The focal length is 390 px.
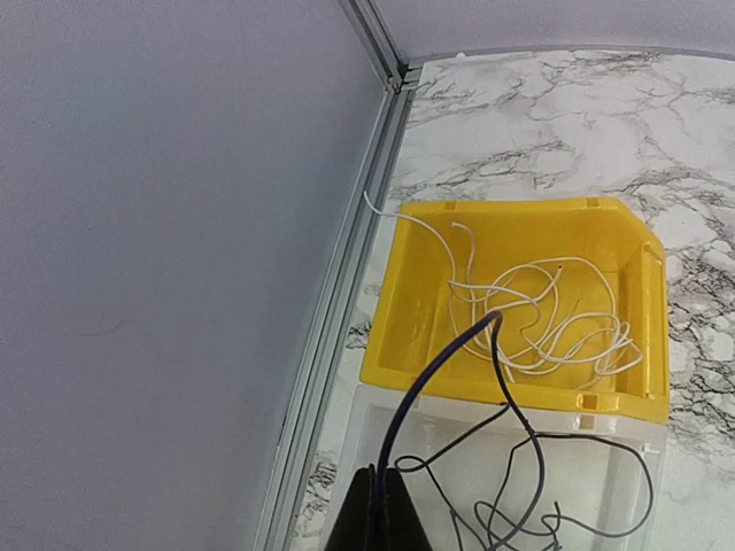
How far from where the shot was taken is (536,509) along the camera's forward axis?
206 millimetres

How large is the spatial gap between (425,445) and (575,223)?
178 millimetres

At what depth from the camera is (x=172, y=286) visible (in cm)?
24.8

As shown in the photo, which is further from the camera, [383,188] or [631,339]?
[383,188]

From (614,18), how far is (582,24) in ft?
0.135

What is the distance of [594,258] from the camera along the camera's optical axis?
0.234m

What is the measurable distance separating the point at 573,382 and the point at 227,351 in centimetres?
26.1

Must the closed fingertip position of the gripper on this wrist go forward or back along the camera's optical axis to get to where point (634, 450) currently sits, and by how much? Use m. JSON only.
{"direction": "forward", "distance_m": 0.066}

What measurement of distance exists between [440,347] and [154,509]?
0.826 ft

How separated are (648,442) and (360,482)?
0.562ft

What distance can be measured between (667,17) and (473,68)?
0.252 metres

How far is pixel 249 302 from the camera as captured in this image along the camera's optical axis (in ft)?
1.042

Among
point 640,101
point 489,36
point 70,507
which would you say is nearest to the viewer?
point 70,507

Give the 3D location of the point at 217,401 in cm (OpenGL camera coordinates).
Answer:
(-12.7, -9.6, -28.8)

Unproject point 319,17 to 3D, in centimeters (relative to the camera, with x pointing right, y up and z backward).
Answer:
(-6.1, 29.6, -36.0)

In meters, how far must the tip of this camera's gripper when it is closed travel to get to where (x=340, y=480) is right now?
0.116

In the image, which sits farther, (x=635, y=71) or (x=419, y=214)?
(x=635, y=71)

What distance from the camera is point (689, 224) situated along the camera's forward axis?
0.234m

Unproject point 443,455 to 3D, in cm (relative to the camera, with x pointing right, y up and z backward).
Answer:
(4.7, -11.8, -24.6)

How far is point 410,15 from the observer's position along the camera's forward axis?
408mm

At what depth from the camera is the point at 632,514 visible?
0.150 metres

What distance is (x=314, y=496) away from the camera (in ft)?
0.893

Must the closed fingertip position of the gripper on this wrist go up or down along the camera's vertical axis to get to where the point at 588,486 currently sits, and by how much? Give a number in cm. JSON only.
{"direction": "down", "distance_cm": 7.6}

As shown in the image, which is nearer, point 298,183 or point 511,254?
point 511,254

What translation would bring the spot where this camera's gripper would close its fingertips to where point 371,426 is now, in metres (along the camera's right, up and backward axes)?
(-0.003, -0.026, -0.111)

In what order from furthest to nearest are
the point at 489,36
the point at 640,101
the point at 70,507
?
1. the point at 489,36
2. the point at 640,101
3. the point at 70,507

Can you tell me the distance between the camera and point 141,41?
0.640 feet
